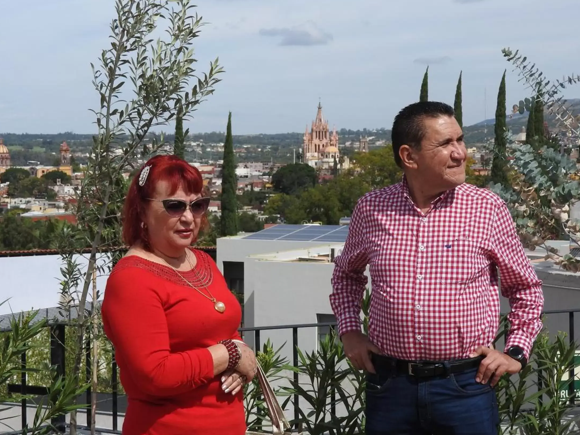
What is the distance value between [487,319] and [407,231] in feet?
1.12

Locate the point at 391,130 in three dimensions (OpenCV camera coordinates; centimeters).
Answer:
(31, -26, 260)

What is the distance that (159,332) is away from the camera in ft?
6.98

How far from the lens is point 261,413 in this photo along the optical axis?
3418mm

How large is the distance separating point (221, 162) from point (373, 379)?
46.0 meters

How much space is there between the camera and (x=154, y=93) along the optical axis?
3202 millimetres

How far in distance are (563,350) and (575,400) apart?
1.88 ft

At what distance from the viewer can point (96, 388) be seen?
3.53m

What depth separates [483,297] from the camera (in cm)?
252

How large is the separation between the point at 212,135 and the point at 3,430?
176 feet

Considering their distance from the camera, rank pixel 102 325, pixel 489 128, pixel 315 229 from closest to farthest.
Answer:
pixel 102 325, pixel 315 229, pixel 489 128

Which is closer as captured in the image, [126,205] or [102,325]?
[126,205]

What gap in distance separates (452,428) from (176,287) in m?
0.89

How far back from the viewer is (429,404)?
2472 millimetres

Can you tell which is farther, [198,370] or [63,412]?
[63,412]

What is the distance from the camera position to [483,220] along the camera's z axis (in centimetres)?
253

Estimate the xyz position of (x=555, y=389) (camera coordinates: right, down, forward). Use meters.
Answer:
(1.07, 0.69, 3.55)

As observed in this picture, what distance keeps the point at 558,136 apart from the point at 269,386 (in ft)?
18.8

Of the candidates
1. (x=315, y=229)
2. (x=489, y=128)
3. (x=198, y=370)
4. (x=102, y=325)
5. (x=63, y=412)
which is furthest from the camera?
(x=489, y=128)

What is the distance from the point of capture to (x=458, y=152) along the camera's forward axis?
2.51 meters

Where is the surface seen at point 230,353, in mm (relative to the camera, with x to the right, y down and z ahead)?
(-155, 357, 2267)

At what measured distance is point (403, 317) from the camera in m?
2.50

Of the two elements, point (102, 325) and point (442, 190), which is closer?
point (442, 190)
